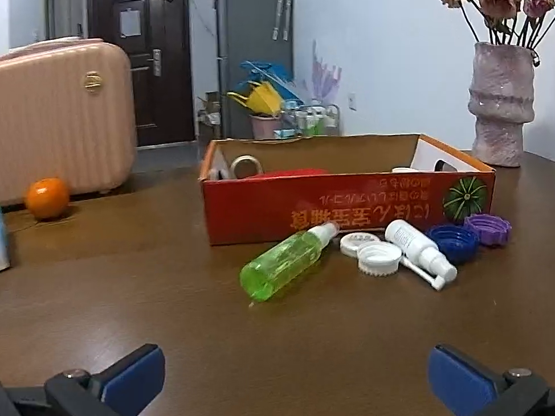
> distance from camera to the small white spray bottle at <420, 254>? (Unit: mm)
374 millimeters
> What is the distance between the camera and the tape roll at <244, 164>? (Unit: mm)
617 millimeters
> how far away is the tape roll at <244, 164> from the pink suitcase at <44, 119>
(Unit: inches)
12.5 inches
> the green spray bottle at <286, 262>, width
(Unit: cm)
3.3 centimeters
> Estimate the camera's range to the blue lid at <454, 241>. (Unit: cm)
38.8 centimeters
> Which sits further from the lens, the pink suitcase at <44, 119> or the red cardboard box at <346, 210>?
the pink suitcase
